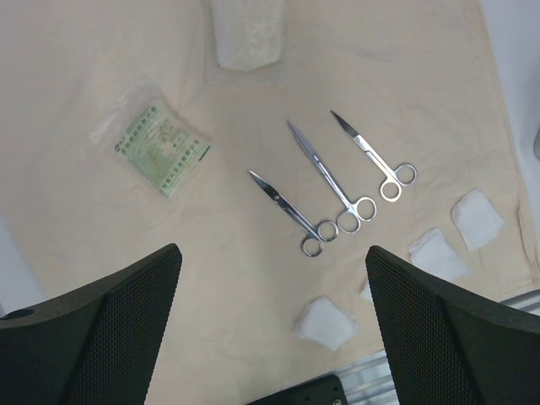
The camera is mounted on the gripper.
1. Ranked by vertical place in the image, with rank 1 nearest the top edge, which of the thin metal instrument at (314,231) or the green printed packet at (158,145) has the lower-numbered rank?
the green printed packet
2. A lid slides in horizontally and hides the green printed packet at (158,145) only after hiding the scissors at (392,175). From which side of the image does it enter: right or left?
right
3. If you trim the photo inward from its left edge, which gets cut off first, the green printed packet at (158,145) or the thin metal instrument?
the green printed packet
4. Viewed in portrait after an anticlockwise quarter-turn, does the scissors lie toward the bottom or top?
top
